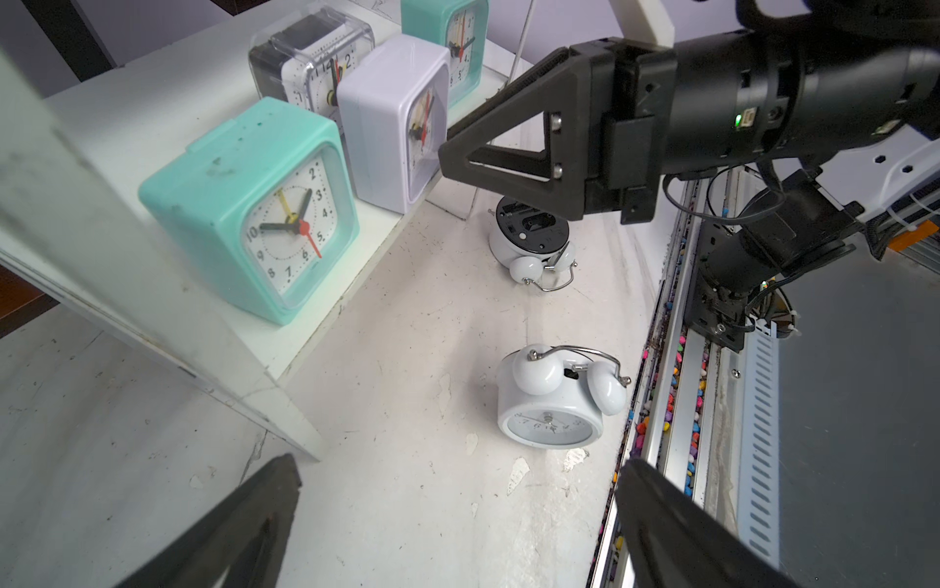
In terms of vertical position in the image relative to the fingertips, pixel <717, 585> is further down.
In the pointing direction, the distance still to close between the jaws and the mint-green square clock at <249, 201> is 3.9 centimetres.
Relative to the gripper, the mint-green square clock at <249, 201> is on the left.
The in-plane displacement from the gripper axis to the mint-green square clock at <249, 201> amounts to 6.5 centimetres to the left and 6.5 centimetres up.
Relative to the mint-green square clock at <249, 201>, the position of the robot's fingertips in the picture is lower.
